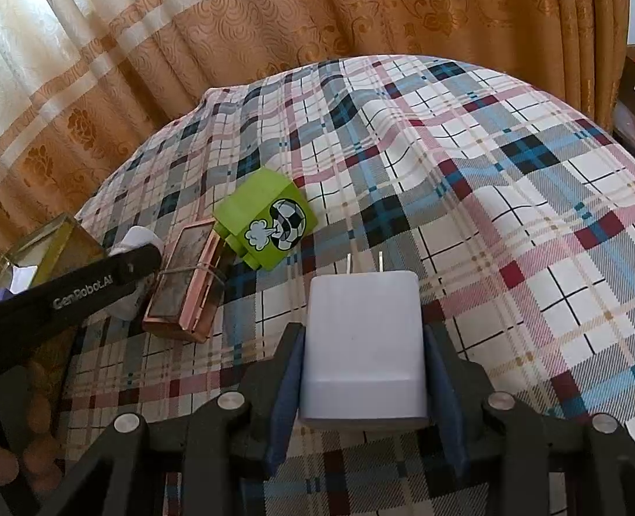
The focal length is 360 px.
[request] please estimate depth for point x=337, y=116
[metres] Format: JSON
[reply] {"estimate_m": 0.24}
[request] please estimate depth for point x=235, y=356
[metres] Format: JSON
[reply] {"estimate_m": 0.16}
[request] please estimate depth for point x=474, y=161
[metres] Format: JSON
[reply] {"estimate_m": 0.15}
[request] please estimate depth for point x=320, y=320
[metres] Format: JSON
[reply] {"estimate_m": 0.11}
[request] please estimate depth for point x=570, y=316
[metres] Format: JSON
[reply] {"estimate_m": 0.10}
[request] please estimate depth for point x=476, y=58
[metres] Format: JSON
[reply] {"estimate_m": 0.54}
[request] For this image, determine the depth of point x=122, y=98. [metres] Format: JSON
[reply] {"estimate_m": 0.50}
